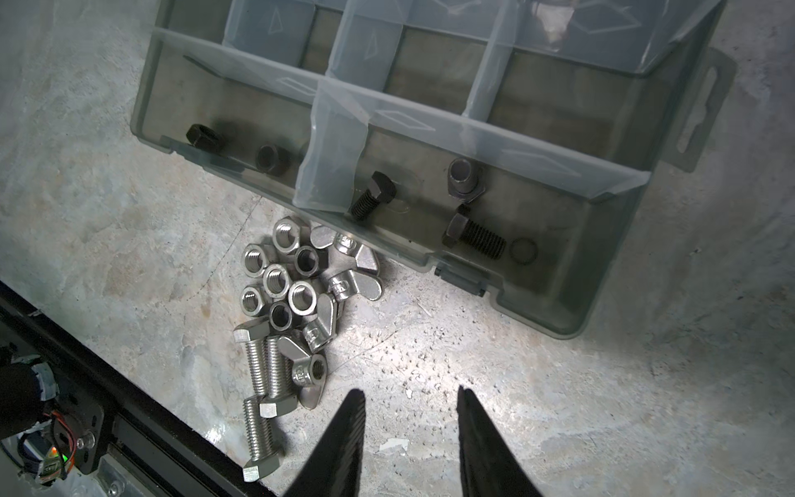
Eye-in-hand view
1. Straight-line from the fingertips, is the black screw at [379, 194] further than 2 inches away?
yes
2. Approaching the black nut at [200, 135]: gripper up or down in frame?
up
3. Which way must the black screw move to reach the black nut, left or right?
left
